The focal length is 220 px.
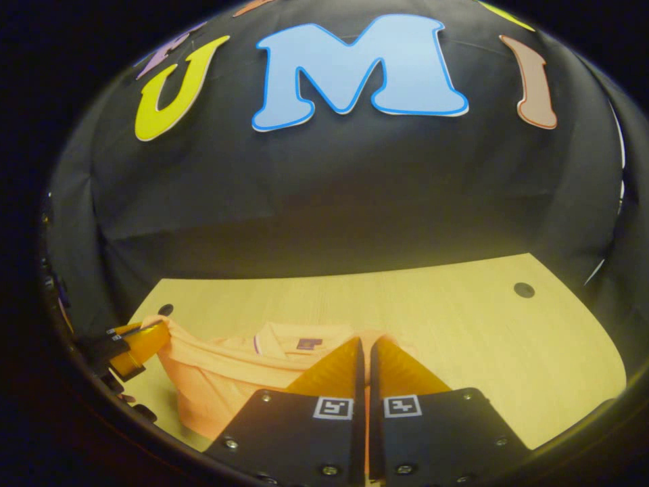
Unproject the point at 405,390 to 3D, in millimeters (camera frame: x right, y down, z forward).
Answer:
(31, 72, 67)

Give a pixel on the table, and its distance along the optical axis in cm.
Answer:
(472, 338), 24.9 cm

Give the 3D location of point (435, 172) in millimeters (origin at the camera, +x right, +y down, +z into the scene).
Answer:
(183, -140, 314)

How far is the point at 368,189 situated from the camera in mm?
347

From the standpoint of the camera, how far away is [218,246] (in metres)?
0.438

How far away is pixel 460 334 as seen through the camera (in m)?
0.264

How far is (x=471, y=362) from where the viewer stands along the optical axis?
0.686 ft

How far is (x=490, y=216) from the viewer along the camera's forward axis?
34.6 cm

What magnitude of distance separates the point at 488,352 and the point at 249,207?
1.612ft

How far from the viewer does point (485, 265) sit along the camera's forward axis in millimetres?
400

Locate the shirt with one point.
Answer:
(229, 375)

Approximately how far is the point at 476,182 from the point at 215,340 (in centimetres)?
57.7

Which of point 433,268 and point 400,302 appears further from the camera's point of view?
point 433,268

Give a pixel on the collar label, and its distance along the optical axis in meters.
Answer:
(308,343), 0.305 meters

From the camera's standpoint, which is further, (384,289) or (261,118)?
(384,289)

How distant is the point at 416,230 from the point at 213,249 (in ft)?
1.416

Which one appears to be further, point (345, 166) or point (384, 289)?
point (384, 289)

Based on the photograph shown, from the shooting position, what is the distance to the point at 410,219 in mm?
372

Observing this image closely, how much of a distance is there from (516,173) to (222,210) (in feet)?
1.949

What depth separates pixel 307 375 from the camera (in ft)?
0.292
